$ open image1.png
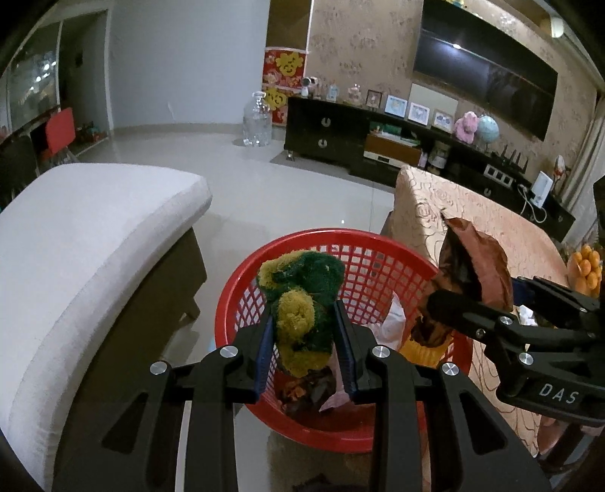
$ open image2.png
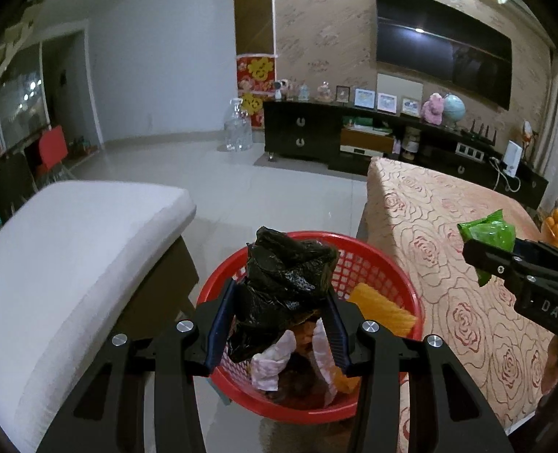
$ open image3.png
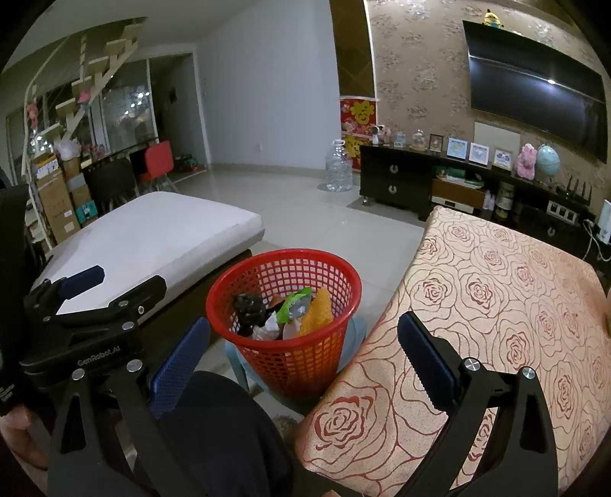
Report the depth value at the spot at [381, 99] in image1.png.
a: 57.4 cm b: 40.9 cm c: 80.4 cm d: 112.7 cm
d: 112.7 cm
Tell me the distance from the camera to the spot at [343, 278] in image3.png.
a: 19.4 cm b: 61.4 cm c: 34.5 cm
c: 34.5 cm
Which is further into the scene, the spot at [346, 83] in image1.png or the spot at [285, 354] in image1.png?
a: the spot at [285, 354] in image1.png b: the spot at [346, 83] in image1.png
b: the spot at [346, 83] in image1.png
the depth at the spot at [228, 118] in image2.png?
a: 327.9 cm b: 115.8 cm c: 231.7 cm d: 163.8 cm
d: 163.8 cm
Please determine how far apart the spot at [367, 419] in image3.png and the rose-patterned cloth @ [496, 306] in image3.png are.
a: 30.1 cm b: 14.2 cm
a: 30.1 cm
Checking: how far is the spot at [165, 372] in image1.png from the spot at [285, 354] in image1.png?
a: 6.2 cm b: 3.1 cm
a: 6.2 cm
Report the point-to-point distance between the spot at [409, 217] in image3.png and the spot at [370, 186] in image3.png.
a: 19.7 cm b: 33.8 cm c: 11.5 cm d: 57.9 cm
b: 33.8 cm
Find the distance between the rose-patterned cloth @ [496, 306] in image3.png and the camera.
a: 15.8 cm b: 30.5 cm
b: 30.5 cm
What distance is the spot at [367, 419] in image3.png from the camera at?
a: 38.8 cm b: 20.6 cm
b: 20.6 cm
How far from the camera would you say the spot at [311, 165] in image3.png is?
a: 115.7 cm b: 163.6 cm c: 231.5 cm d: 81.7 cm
c: 231.5 cm
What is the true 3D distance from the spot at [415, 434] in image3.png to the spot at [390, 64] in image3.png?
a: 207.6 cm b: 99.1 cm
a: 207.6 cm
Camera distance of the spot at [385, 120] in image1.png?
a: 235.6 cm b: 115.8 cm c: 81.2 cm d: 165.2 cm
b: 115.8 cm
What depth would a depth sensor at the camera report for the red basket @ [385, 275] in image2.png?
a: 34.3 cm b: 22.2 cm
b: 22.2 cm
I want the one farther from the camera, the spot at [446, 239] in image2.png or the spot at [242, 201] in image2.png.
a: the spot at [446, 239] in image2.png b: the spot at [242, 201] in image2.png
b: the spot at [242, 201] in image2.png
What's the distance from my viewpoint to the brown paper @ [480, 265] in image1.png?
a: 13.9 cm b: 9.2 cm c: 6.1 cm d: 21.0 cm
b: 9.2 cm
